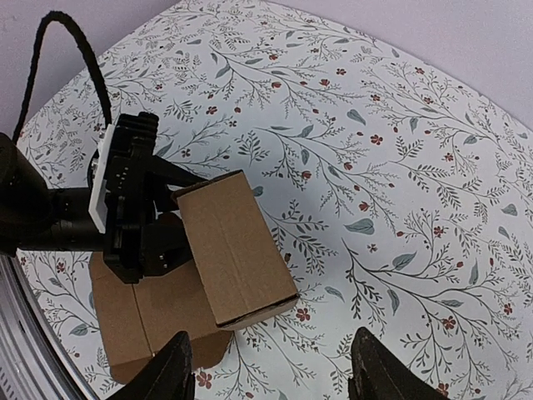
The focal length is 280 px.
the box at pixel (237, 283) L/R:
left
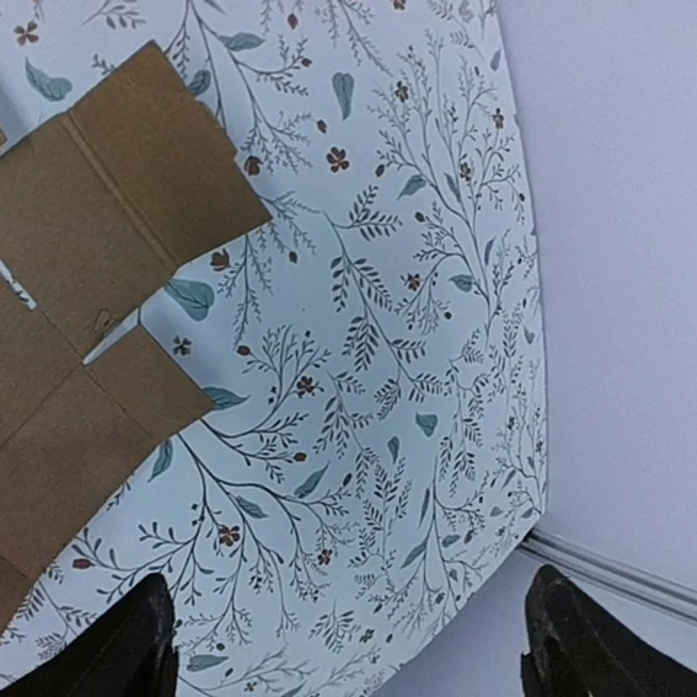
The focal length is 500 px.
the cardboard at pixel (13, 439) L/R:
left
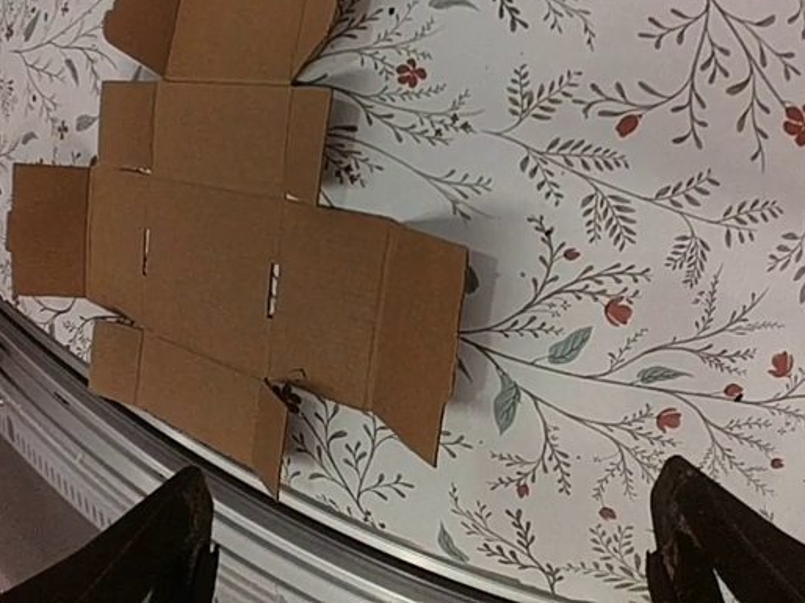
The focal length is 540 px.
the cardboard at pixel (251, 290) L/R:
left
